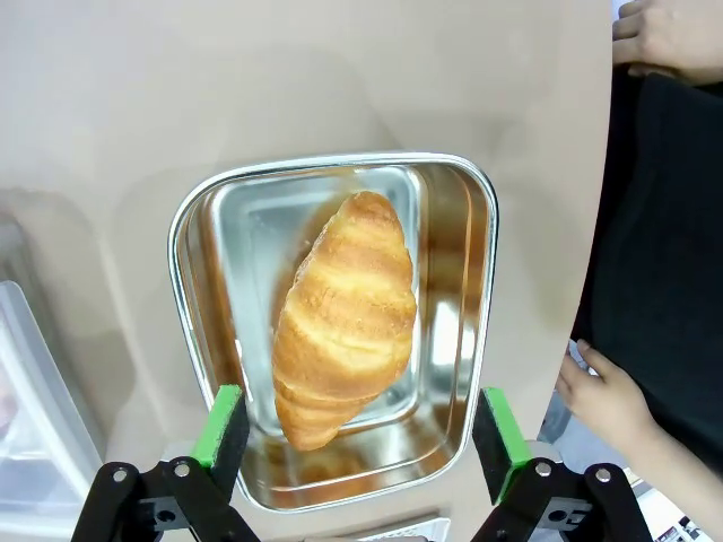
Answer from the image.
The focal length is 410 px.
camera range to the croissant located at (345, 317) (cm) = 17.2
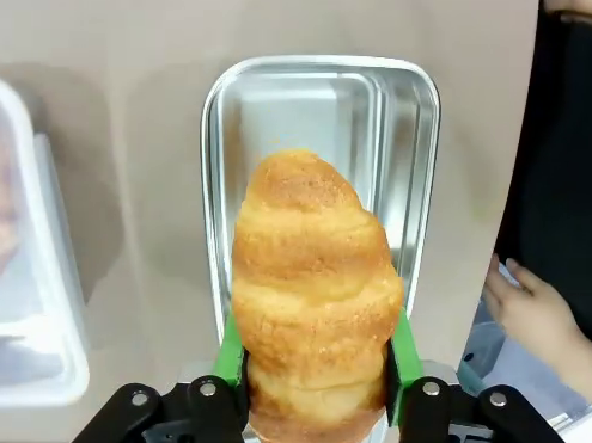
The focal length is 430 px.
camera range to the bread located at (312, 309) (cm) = 10.8
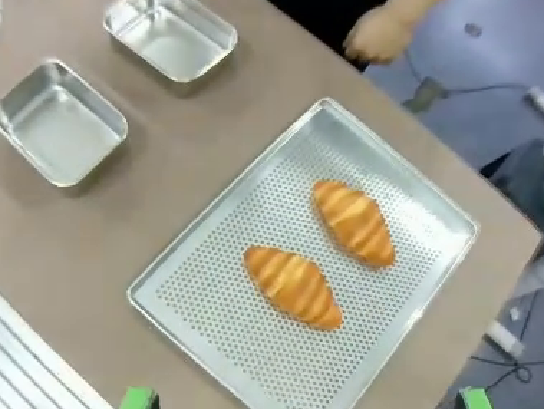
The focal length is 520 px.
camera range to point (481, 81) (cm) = 200.6
